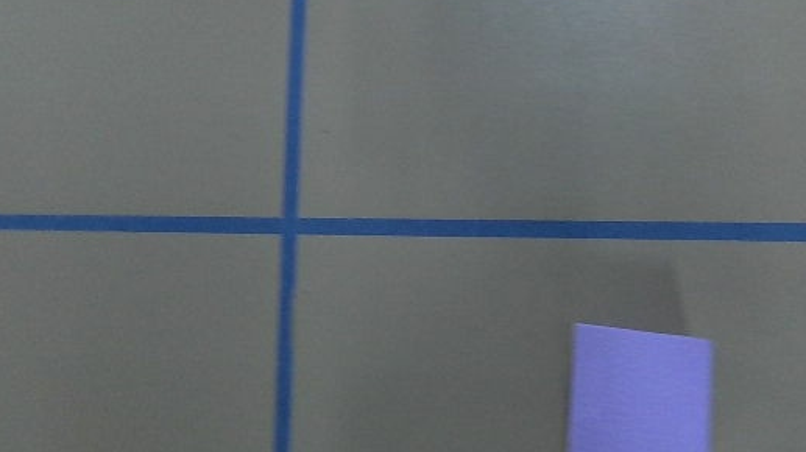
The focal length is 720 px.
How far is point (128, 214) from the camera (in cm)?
43.9
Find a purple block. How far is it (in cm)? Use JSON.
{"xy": [641, 384], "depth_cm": 32.7}
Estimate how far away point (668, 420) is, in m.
0.324
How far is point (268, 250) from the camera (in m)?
0.424
